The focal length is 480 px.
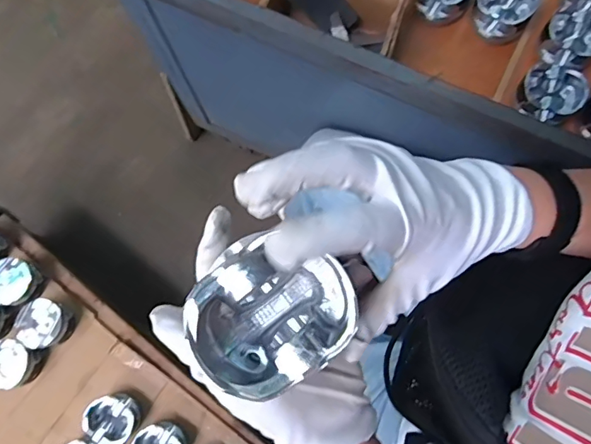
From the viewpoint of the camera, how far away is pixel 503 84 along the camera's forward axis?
71.6 cm

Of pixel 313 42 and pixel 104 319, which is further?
pixel 104 319

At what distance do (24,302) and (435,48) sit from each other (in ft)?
2.816

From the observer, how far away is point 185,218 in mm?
1200

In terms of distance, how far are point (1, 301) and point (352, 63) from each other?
781 millimetres

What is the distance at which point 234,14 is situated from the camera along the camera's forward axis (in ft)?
1.754

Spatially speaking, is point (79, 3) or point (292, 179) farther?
point (79, 3)

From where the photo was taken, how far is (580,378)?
9.50 inches

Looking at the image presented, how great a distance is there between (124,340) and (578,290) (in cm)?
83.6

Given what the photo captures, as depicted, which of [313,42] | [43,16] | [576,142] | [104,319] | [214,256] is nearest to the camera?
[214,256]

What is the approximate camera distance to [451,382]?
0.916 ft

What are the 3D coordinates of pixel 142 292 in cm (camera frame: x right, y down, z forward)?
(-35.6, 16.3, 112.5)

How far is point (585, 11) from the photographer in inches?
26.73

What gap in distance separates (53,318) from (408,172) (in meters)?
0.836

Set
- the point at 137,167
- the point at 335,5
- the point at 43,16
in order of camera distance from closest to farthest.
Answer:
the point at 335,5
the point at 137,167
the point at 43,16

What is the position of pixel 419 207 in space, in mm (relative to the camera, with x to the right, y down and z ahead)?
(65, -8, 247)

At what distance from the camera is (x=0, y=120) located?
1.205m

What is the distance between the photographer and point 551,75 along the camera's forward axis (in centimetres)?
66.6

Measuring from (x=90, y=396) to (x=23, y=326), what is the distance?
17.8 centimetres

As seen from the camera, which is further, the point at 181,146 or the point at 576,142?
the point at 181,146

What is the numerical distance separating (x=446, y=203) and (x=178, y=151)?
1.028 m

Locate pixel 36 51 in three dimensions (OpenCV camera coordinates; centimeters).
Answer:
(-66.6, -43.8, 126.4)

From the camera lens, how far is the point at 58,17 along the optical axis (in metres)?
1.315
